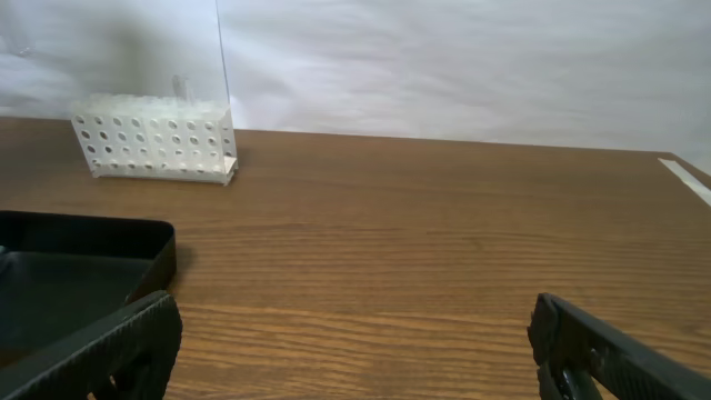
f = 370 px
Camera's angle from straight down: 57°
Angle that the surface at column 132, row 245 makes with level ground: 79°
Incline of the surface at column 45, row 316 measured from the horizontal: 0°
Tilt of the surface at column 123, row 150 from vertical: 1°
